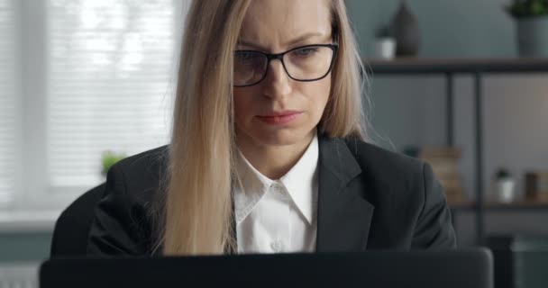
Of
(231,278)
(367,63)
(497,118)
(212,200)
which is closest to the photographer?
(231,278)

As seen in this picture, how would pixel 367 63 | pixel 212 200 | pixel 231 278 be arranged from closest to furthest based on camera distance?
pixel 231 278, pixel 212 200, pixel 367 63

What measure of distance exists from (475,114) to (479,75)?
0.92 feet

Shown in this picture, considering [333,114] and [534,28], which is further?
[534,28]

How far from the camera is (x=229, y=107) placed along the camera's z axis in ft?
3.48

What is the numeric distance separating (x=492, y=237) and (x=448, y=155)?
40 centimetres

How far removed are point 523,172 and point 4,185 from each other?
241 cm

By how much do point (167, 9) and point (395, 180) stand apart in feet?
8.04

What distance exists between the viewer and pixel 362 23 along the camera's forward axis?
3344mm

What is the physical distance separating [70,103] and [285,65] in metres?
2.59

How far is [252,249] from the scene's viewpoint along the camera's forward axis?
3.80 feet

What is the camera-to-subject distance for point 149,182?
1.21 metres

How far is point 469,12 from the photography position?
331cm

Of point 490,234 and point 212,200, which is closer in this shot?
point 212,200

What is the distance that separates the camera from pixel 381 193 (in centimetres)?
119

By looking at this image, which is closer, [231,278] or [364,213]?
[231,278]

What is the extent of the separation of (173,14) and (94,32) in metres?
0.38

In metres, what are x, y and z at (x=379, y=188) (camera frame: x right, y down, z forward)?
(0.17, 0.07, 1.19)

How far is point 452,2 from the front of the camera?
3314mm

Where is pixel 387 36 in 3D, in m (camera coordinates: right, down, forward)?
(0.51, -0.49, 3.29)

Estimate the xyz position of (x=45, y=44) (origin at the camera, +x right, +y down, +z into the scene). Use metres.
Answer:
(-1.07, -0.47, 3.40)

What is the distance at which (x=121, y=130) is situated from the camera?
136 inches

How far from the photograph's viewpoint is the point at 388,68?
10.0 feet
